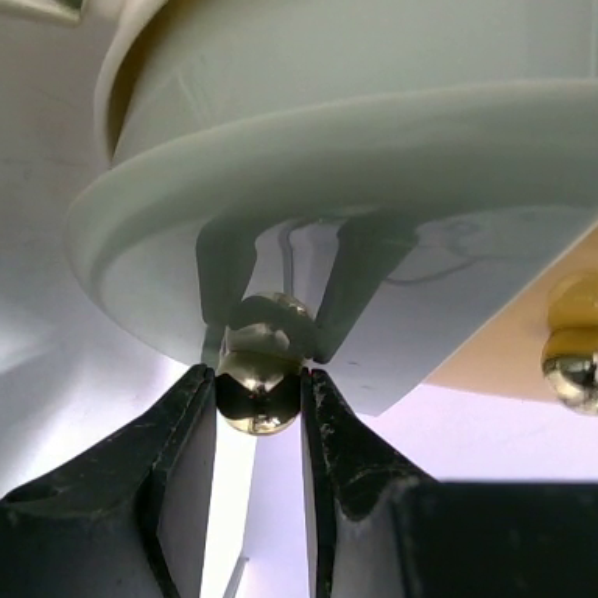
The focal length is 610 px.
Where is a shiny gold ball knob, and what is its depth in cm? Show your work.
Location: (595, 368)
Opposite edges: (594, 327), (594, 415)
Apparent span = 415 - 327 = 88 px
Actual span ≈ 2.1 cm
Depth = focal length × actual span / apparent span = 610 × 2.1 / 88 = 14.6 cm
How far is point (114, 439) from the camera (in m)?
0.096
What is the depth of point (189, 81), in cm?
8.8
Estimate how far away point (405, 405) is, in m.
0.700
